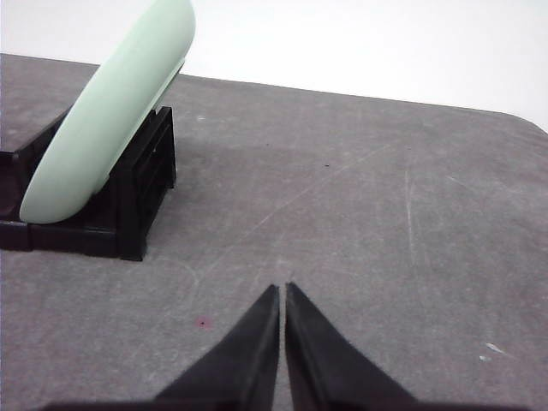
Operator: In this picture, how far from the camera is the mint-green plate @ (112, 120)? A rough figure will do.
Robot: 8 inches
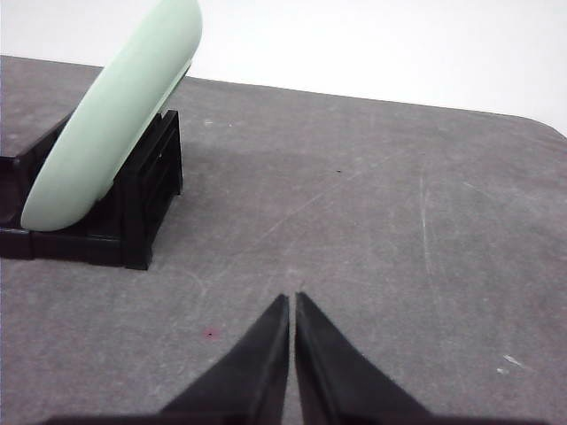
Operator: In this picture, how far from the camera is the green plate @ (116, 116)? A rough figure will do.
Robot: 8 inches
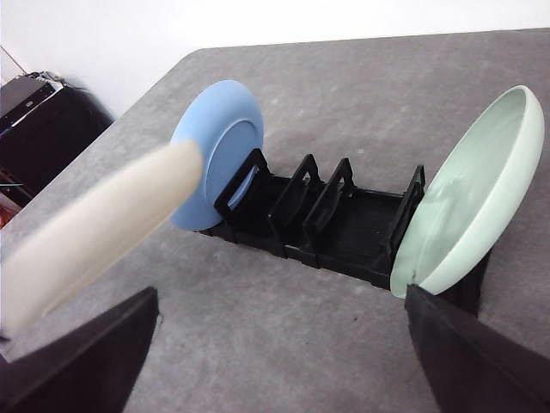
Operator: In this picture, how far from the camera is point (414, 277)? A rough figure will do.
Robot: 14 inches
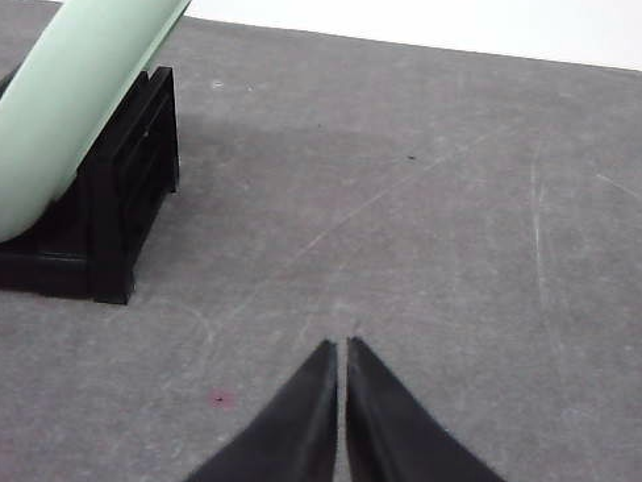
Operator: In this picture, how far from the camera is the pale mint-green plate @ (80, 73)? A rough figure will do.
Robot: 8 inches
